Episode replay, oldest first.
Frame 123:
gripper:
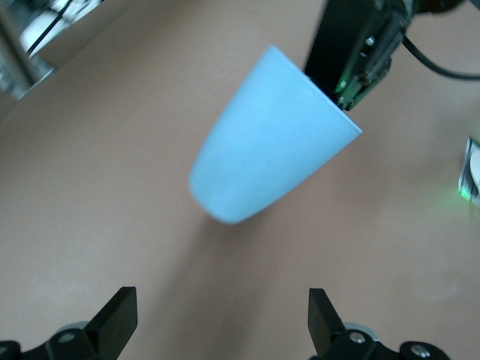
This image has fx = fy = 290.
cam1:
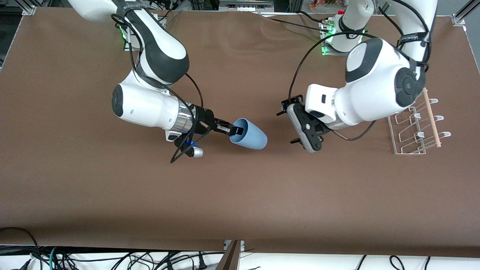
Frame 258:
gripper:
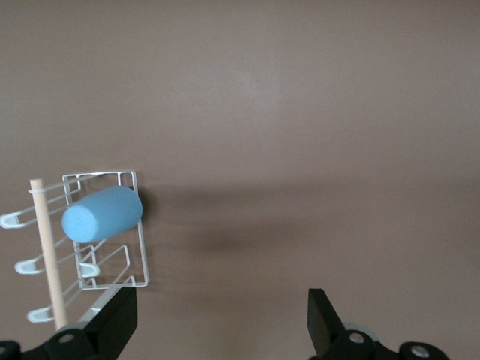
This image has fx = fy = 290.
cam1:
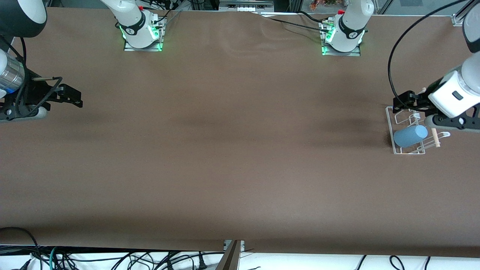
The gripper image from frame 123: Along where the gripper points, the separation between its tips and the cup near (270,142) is 7 cm.
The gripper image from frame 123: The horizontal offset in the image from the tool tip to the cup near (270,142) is 3 cm to the right.
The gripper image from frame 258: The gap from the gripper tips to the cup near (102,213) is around 32 cm.
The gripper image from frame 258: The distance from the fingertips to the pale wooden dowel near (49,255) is 31 cm.
